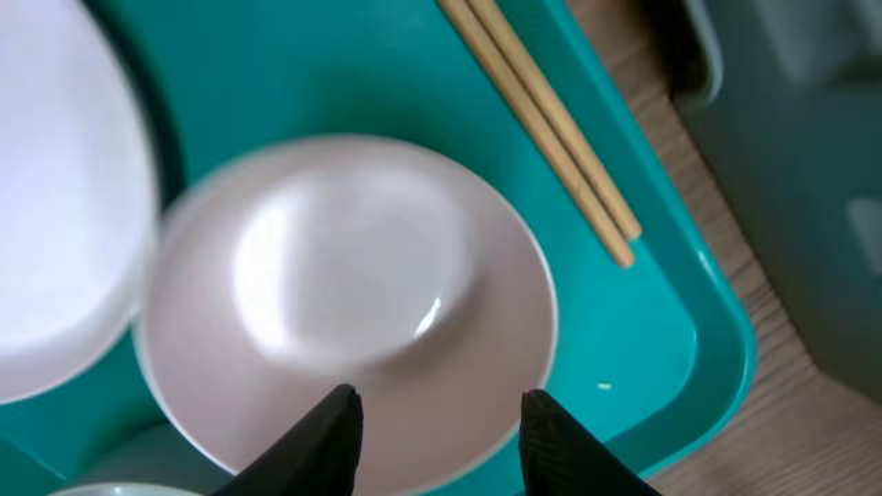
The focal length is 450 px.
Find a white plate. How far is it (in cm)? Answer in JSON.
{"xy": [353, 269], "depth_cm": 16.6}
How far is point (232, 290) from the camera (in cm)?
16.0
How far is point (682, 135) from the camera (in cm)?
16.0
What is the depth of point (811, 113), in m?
0.11
